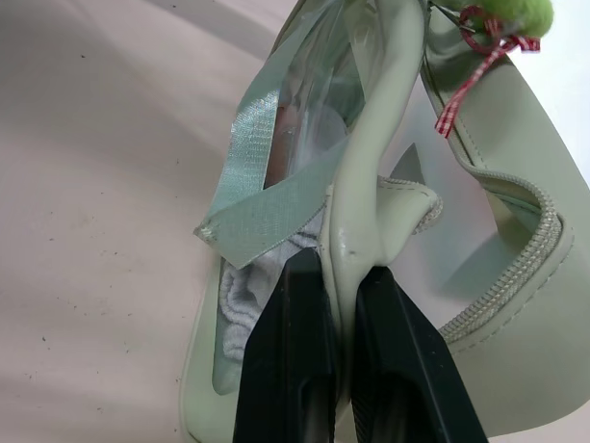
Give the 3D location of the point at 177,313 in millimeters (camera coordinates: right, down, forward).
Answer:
(-61, 48, 195)

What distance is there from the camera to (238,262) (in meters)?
0.121

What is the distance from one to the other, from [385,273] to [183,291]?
0.154m

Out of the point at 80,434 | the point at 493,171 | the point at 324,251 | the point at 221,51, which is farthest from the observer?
the point at 221,51

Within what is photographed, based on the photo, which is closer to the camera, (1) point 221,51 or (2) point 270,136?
(2) point 270,136

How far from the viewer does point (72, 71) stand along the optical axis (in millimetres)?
251

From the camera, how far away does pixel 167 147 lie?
0.827ft

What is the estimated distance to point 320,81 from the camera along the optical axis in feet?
0.557

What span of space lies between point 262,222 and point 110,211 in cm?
13.2

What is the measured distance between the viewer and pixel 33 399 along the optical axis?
0.149m

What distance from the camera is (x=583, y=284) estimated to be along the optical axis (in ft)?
0.293

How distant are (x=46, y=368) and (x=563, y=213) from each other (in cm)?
19.5

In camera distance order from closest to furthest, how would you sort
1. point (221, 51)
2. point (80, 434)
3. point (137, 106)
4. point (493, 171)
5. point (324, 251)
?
point (324, 251)
point (493, 171)
point (80, 434)
point (137, 106)
point (221, 51)

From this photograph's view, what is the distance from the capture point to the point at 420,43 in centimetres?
10.3

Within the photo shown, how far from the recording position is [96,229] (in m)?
0.200

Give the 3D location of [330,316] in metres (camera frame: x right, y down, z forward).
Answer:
(0.006, 0.016, 0.065)

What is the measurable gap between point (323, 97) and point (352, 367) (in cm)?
13.2

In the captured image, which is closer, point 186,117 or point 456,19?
point 456,19

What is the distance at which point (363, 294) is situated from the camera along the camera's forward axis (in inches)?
2.71

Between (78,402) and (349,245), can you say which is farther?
(78,402)

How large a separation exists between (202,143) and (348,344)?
0.227 meters

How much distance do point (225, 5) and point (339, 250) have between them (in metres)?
0.405

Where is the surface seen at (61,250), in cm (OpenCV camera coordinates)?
(-11.6, 1.5, 18.6)
